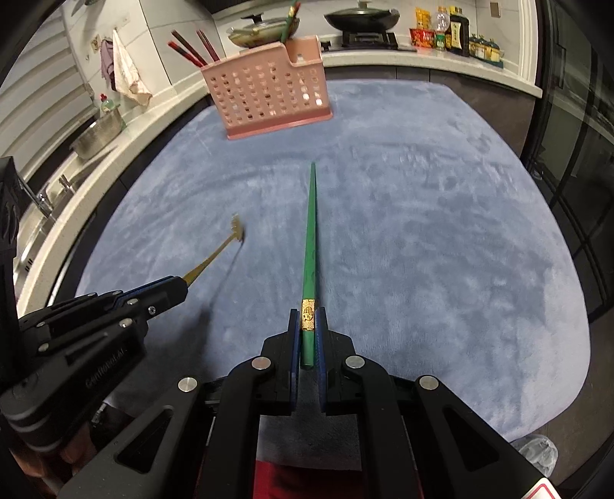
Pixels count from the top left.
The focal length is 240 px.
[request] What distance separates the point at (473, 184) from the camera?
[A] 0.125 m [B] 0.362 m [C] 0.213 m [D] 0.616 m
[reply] C
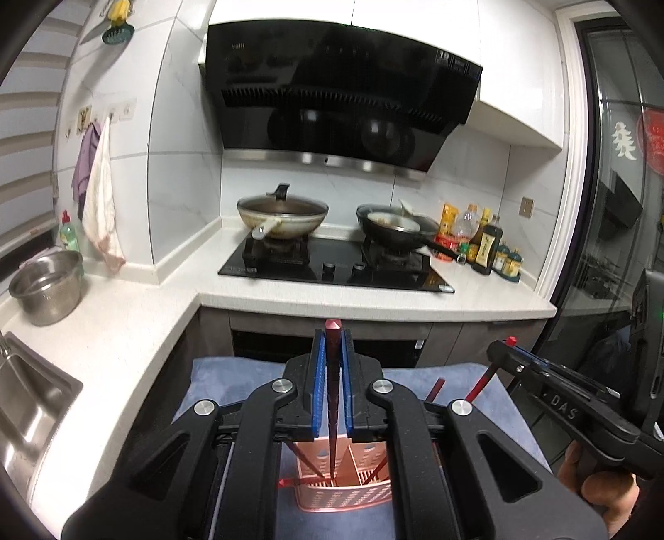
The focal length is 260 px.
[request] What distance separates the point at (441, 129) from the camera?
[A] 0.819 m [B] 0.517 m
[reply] A
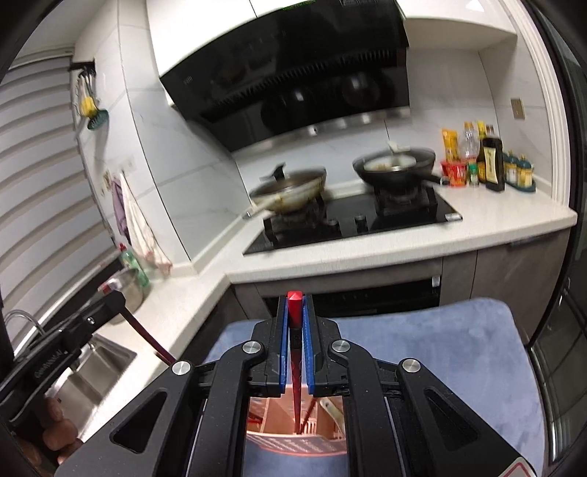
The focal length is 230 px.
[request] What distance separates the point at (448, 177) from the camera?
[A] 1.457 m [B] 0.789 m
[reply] B
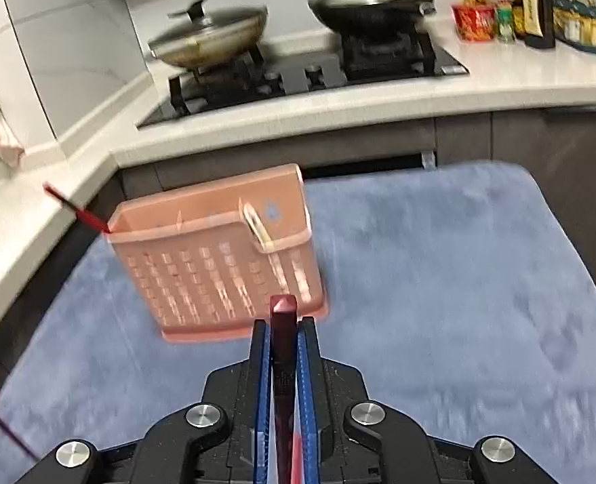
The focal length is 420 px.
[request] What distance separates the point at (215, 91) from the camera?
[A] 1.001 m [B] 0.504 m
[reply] A
